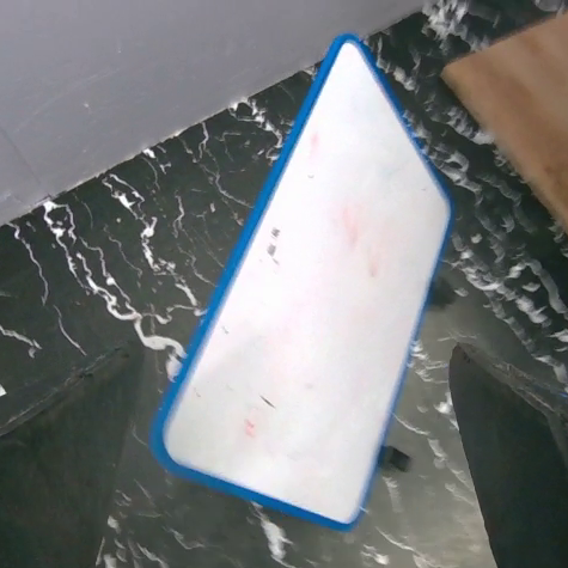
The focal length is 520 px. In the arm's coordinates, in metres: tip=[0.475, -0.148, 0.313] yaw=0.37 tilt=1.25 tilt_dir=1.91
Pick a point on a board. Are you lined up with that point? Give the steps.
Board: pixel (274, 417)
Where the gripper would land if it went straight down: (268, 426)
Offset right in the picture ≈ 0.004 m
Offset up in the picture ≈ 0.005 m
Picture right, in the arm's axes = (cos(yaw), sin(yaw)) = (cos(0.37), sin(0.37)) = (0.932, 0.362)
Picture up, in the arm's axes = (-sin(yaw), cos(yaw)) = (-0.362, 0.932)
Move = offset right × picture right + offset up × picture up = 0.004 × (0.932, 0.362) + 0.005 × (-0.362, 0.932) = (0.002, 0.006) m
Goal = tip + move = (0.475, -0.148) + (0.002, 0.006) = (0.477, -0.142) m
Length of the move = √(0.002² + 0.006²) = 0.006 m
Lined up (within 0.02 m)? 0.006 < 0.02, so yes
